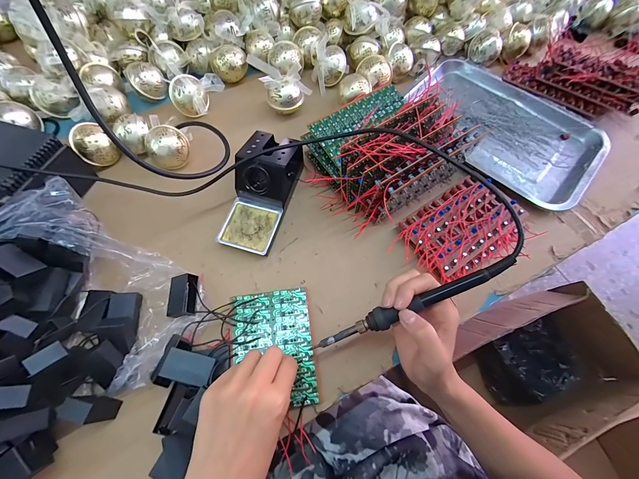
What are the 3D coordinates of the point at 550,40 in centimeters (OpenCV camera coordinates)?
(41.2, -35.4, 51.7)

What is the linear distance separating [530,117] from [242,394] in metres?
0.590

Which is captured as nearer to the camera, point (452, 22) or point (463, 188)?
point (463, 188)

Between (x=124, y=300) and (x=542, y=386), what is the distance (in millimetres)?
1119

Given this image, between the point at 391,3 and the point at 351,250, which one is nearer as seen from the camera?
the point at 351,250

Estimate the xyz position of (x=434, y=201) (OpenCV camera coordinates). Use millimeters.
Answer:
(160, -53, 402)

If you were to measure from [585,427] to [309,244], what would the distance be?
765 mm

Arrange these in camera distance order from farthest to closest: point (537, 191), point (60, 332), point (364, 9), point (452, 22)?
point (452, 22) → point (364, 9) → point (537, 191) → point (60, 332)

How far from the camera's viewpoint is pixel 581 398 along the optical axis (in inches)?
30.95

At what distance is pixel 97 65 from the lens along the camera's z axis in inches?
18.32

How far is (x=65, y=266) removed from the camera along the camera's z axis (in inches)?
13.29

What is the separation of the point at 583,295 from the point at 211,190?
952mm

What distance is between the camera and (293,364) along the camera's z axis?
28.1 cm

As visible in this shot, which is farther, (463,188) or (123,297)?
(463,188)

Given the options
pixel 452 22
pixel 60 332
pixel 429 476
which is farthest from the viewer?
pixel 452 22

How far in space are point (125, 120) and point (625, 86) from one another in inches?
29.82

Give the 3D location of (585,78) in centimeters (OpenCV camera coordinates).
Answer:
(41.5, -25.1, 45.2)

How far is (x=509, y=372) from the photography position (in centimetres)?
91.1

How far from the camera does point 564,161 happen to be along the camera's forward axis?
44.9cm

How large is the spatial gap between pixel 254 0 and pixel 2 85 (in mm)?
422

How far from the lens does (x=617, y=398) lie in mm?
689

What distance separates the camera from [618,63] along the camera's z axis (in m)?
0.451

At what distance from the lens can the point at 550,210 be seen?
1.339ft
